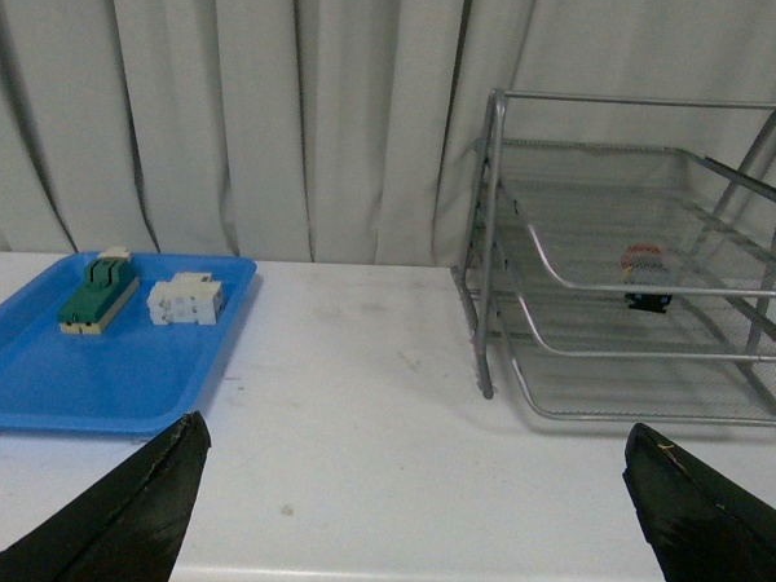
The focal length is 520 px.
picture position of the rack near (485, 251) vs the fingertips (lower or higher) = higher
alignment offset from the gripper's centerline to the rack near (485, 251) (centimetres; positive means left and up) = [-11.6, -13.8]
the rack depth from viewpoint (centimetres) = 51.7
